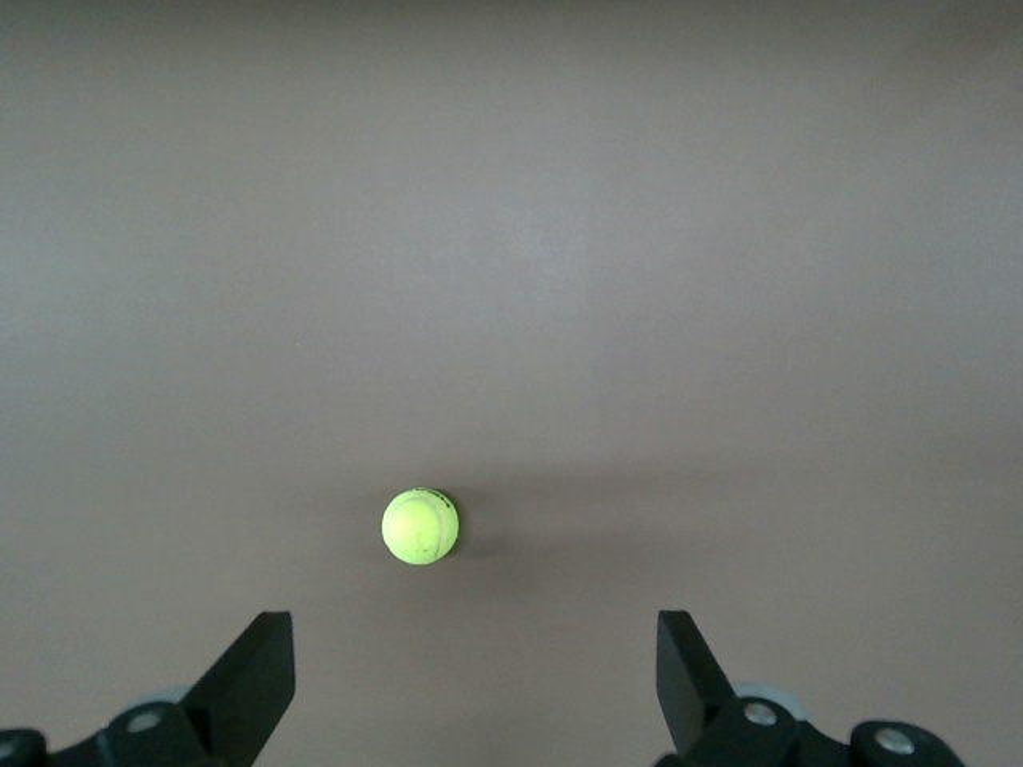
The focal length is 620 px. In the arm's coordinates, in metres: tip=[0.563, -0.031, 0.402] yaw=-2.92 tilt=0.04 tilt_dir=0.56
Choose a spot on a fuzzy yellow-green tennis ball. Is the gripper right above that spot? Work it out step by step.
Fuzzy yellow-green tennis ball: pixel (421, 518)
Going straight down, the gripper lands at: (522, 414)
Error right in the image ≈ -0.084 m
Error up in the image ≈ -0.078 m
Image right, in the arm's axes = (cos(yaw), sin(yaw)) = (cos(-2.92), sin(-2.92)) = (-0.976, -0.220)
Image up, in the arm's axes = (-sin(yaw), cos(yaw)) = (0.220, -0.976)
Move = error right * image right + error up * image up = -0.084 * (-0.976, -0.220) + (-0.078) * (0.220, -0.976) = (0.065, 0.095) m
Goal = tip + move = (0.563, -0.031) + (0.065, 0.095) = (0.628, 0.064) m
Distance to move = sqrt(0.065^2 + 0.095^2) = 0.115 m
Lined up (within 0.02 m)? 0.115 >= 0.02, so no
